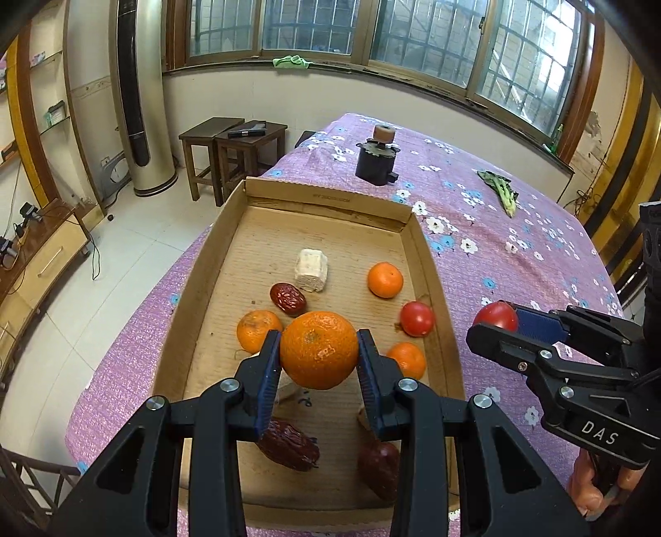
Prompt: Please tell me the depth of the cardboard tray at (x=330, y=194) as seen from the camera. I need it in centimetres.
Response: 27.8 centimetres.

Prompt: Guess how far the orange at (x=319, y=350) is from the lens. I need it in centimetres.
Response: 10.0 centimetres.

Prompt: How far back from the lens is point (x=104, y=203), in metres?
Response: 1.394 metres.

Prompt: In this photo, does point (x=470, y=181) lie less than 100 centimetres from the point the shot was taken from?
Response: Yes.

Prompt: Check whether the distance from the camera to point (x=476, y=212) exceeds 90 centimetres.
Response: No.

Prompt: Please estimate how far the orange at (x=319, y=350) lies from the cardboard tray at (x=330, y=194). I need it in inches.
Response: 8.4 inches.

